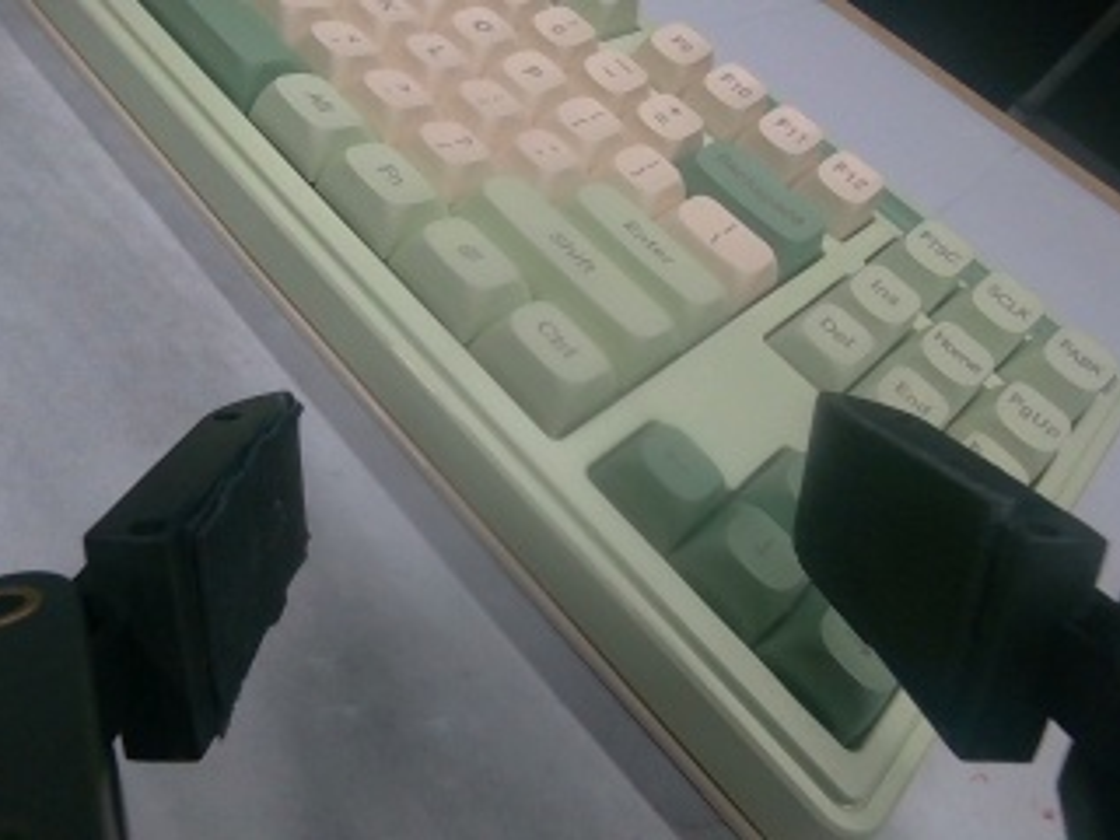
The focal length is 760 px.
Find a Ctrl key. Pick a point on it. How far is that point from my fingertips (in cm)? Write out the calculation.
Where the fingertips would meet: at (545, 445), depth ~ 11.0 cm
Ctrl key: at (537, 351), depth ~ 12.8 cm
Forward = object depth - fingertip depth = 12.8 - 11.0 = 1.8 cm
Right of the fingertips ~ 0.0 cm
Down from the fingertips ~ -1.5 cm
Distance = sqrt(forward**2 + right**2 + down**2) = sqrt(1.8**2 + 0.0**2 + (-1.5)**2) = 2.3 cm
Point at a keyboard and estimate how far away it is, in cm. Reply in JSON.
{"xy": [582, 253], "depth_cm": 14.6}
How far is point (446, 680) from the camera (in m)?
0.12
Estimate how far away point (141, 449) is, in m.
0.13
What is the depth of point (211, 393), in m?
0.14
